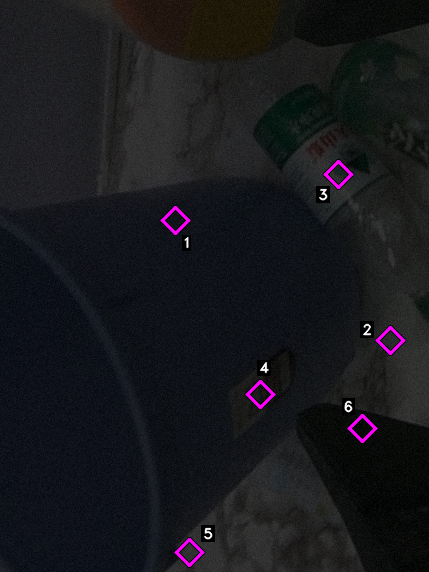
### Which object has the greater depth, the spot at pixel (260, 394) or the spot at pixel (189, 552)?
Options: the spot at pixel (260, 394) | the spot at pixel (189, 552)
the spot at pixel (189, 552)

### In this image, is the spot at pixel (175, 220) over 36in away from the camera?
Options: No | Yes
No

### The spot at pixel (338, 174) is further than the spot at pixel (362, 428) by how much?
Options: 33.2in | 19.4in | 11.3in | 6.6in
11.3in

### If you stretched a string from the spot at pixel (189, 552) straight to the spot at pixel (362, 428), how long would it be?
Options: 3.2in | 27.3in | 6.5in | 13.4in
27.3in

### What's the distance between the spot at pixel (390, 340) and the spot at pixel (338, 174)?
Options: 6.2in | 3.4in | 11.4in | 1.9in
6.2in

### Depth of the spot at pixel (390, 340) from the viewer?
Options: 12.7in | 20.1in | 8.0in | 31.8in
20.1in

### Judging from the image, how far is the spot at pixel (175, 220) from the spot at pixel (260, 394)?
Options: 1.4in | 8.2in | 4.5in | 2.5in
4.5in

